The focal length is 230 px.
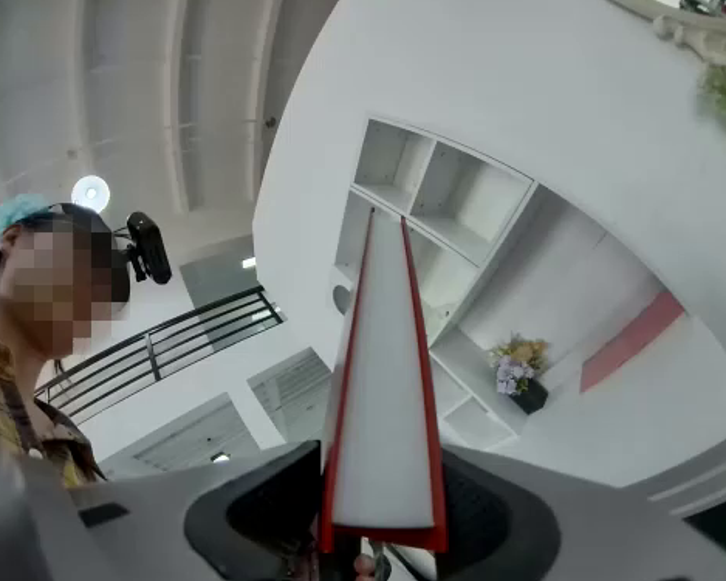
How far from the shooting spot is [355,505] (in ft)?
0.202

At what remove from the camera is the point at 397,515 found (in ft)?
0.193

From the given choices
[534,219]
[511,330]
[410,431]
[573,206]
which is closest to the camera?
[410,431]

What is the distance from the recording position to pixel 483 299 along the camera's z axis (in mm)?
667

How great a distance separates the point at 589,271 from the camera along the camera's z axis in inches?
16.29

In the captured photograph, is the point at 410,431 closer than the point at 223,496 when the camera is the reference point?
No

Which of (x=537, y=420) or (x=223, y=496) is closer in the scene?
(x=223, y=496)

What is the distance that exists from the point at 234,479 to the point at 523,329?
74.3cm

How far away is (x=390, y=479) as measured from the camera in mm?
69

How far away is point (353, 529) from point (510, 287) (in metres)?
0.682

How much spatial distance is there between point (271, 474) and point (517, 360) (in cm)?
75.0

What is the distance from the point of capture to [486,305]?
665 millimetres

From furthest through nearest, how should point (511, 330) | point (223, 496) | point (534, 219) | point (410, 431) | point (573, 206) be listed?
point (511, 330)
point (534, 219)
point (573, 206)
point (410, 431)
point (223, 496)

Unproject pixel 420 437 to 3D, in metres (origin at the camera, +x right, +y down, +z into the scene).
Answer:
(0.023, 0.060, 0.083)

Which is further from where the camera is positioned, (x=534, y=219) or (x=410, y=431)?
(x=534, y=219)

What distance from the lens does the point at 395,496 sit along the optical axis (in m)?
0.064

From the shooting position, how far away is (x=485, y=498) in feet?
0.167

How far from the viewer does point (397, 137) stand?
0.511 metres

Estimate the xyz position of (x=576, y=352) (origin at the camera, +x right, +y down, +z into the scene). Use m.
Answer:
(0.578, 0.152, 0.479)

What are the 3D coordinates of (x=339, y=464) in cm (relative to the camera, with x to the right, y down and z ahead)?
(-0.9, 6.4, 7.3)

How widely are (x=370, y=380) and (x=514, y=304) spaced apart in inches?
25.78

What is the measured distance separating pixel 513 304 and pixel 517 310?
0.022 metres

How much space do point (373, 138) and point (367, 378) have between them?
1.736 feet
